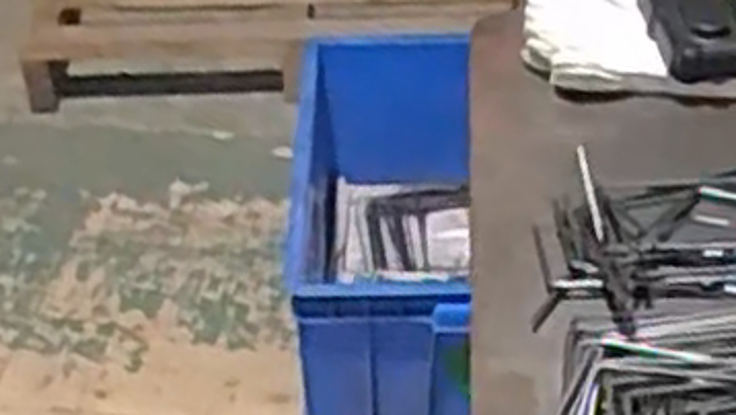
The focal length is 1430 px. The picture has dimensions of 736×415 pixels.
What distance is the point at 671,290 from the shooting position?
2.153 feet

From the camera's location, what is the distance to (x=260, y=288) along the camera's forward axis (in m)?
1.841

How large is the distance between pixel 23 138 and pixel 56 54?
5.43 inches

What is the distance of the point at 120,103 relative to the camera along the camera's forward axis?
2146 millimetres

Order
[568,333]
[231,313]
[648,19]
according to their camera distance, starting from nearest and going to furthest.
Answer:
1. [568,333]
2. [648,19]
3. [231,313]

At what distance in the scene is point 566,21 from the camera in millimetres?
885

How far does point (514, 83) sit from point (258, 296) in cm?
102.0

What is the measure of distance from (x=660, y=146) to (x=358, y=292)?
0.683 m

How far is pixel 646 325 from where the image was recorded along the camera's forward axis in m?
0.633

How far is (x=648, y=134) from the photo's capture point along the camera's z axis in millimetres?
799

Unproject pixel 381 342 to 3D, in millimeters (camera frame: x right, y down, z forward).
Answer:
(14, 141, 1496)

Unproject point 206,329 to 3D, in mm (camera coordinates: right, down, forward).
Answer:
(-201, 153, 1809)

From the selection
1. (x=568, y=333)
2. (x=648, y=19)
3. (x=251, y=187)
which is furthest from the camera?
(x=251, y=187)

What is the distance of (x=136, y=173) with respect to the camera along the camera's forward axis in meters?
2.163

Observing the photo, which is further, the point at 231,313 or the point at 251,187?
the point at 251,187

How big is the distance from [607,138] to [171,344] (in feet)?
3.436

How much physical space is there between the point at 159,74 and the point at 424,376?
2.763ft

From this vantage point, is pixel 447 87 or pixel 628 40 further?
pixel 447 87

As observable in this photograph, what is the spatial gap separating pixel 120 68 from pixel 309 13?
29.7 centimetres

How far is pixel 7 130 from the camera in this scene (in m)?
2.193

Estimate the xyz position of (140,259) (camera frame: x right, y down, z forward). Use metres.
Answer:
(-0.295, 0.069, 1.893)

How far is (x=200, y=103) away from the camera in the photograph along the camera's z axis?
2.133 meters

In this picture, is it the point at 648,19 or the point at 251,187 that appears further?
the point at 251,187
